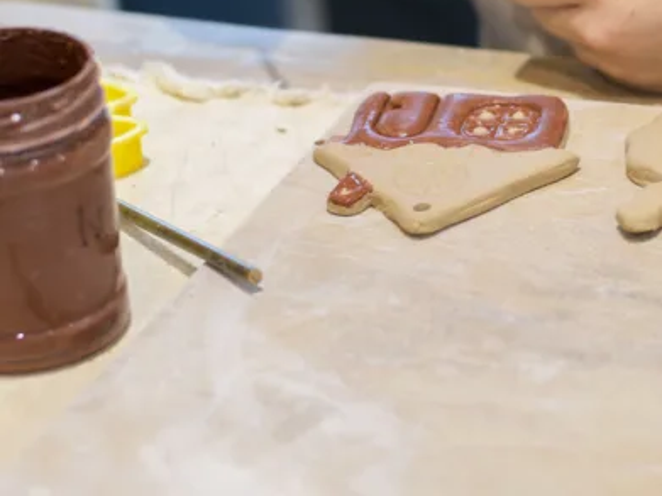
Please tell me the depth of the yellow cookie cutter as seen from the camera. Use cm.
71 centimeters

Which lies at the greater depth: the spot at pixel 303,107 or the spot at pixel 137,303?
The spot at pixel 303,107

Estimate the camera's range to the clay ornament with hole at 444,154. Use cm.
68 centimeters

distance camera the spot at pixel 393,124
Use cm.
70 centimeters

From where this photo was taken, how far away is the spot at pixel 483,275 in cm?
62 centimeters

